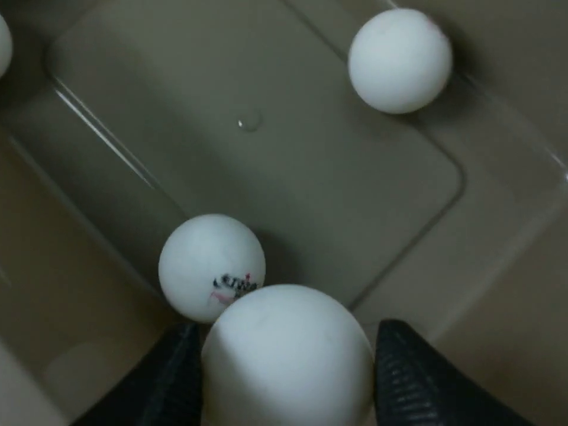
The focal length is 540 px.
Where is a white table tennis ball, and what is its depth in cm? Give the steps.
Pixel: (400, 51)
Edge pixels: (363, 26), (435, 97)
Span in pixels = √((435 − 363)² + (97 − 26)²) = 101 px
True span ≈ 3.9 cm
Distance = focal length × true span / span in pixels = 540 × 3.9 / 101 = 20.9 cm
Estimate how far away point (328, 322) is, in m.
0.116
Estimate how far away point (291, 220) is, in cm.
22.4
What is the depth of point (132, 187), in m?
0.225
